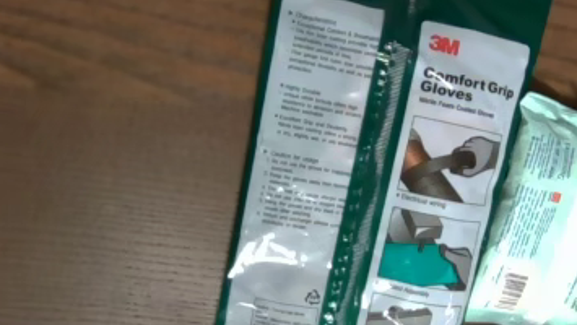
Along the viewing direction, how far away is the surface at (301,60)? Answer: The surface at (301,60) has a depth from the camera of 10.4 inches.
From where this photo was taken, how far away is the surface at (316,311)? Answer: The distance from the camera to the surface at (316,311) is 11.0 inches.
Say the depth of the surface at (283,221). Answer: The camera sees the surface at (283,221) at a depth of 10.8 inches.
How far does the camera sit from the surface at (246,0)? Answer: The range from the camera to the surface at (246,0) is 10.5 inches.
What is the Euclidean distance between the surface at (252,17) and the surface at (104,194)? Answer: Taking depth into account, the surface at (252,17) and the surface at (104,194) are 4.6 inches apart.
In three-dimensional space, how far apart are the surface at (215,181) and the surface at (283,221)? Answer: The actual distance between the surface at (215,181) and the surface at (283,221) is close to 1.6 inches.
